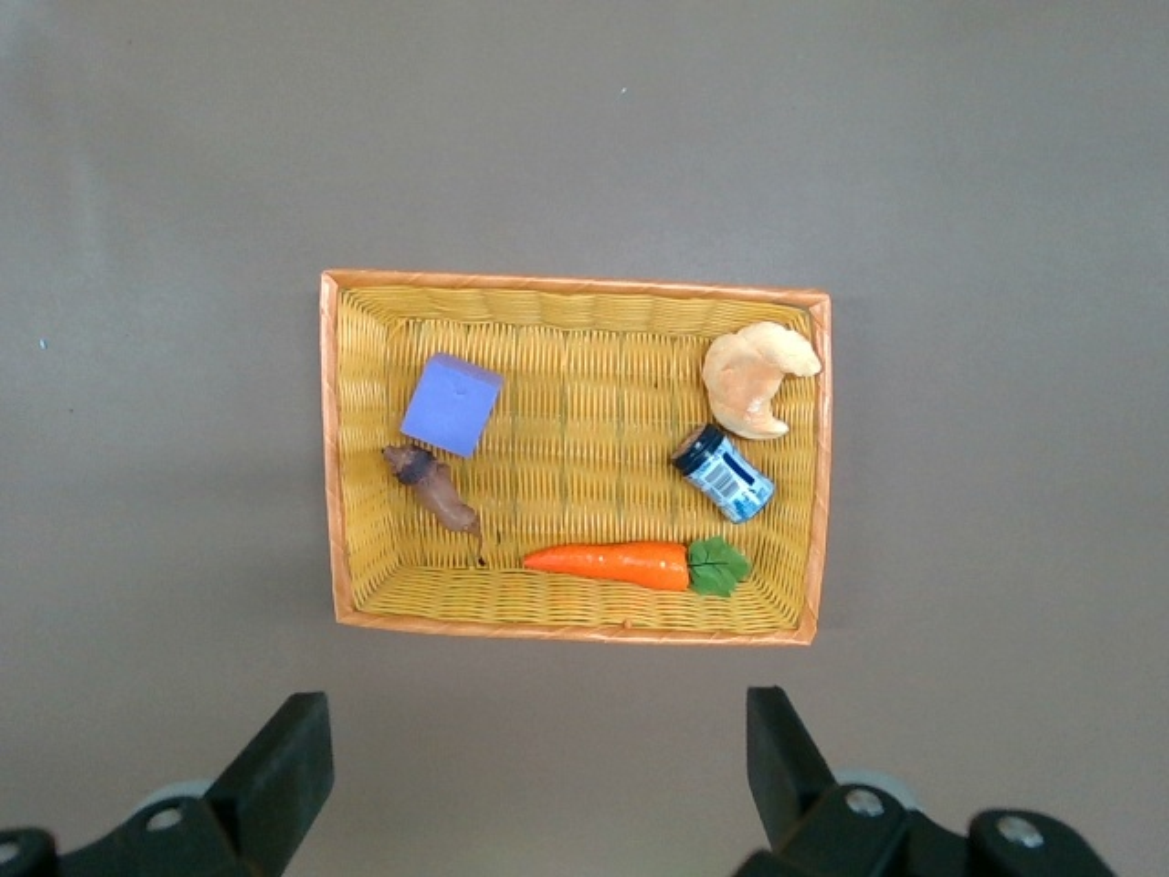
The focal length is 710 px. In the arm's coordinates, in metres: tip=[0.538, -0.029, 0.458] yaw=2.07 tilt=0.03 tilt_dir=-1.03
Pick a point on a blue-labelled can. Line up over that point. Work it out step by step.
Blue-labelled can: pixel (713, 464)
Going straight down, the gripper lands at: (584, 449)
Error right in the picture ~ 0.104 m
Error up in the picture ~ -0.008 m
Picture right, in the arm's axes = (cos(yaw), sin(yaw)) = (cos(2.07), sin(2.07)) = (-0.479, 0.878)
Picture up, in the arm's axes = (-sin(yaw), cos(yaw)) = (-0.878, -0.479)
Move = error right * picture right + error up * picture up = 0.104 * (-0.479, 0.878) + (-0.008) * (-0.878, -0.479) = (-0.043, 0.095) m
Target = tip + move = (0.538, -0.029) + (-0.043, 0.095) = (0.495, 0.066) m
Distance to move = sqrt((-0.043)**2 + 0.095**2) = 0.104 m
Lined up before the move (within 0.02 m)? 0.104 >= 0.02, so no
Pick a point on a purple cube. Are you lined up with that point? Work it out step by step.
Purple cube: pixel (457, 393)
Going straight down, the gripper lands at: (584, 449)
Error right in the picture ~ -0.095 m
Error up in the picture ~ 0.053 m
Picture right, in the arm's axes = (cos(yaw), sin(yaw)) = (cos(2.07), sin(2.07)) = (-0.479, 0.878)
Picture up, in the arm's axes = (-sin(yaw), cos(yaw)) = (-0.878, -0.479)
Move = error right * picture right + error up * picture up = -0.095 * (-0.479, 0.878) + 0.053 * (-0.878, -0.479) = (-0.001, -0.109) m
Target = tip + move = (0.538, -0.029) + (-0.001, -0.109) = (0.537, -0.138) m
Distance to move = sqrt((-0.001)**2 + (-0.109)**2) = 0.109 m
Lined up (within 0.02 m)? 0.109 >= 0.02, so no
